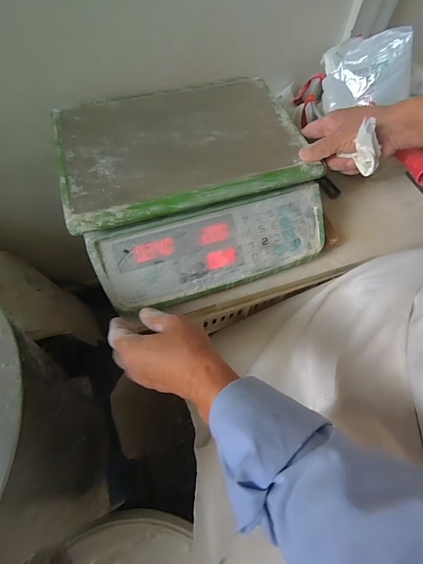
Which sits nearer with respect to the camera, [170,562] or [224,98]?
[224,98]

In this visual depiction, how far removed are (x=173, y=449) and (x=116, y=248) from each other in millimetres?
680

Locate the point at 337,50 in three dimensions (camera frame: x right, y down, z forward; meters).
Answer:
(0.213, -0.389, 0.511)

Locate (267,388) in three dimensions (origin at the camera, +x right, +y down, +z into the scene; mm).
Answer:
(44, 83, 242)

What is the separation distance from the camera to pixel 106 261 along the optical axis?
37.9 centimetres

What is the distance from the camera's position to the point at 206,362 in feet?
0.843

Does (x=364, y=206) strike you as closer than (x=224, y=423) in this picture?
No

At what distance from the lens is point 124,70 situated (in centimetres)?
52.3

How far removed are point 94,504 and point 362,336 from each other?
0.512m

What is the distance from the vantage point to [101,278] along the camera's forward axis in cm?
37.7

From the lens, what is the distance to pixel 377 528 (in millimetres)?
155

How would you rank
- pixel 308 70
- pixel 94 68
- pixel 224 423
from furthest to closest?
pixel 308 70, pixel 94 68, pixel 224 423

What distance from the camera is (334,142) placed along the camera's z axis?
0.379 meters

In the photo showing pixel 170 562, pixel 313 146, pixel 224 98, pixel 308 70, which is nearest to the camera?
pixel 313 146

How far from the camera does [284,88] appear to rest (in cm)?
59.2

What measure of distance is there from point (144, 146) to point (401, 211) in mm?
431

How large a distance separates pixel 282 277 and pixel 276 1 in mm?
429

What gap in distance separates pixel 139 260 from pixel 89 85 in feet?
1.218

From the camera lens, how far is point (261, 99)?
466 mm

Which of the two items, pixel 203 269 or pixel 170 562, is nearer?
pixel 203 269

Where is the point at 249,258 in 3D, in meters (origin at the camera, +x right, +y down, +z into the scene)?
(0.052, -0.033, 0.417)

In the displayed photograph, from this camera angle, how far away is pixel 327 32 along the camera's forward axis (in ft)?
1.760

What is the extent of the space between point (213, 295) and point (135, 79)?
16.29 inches
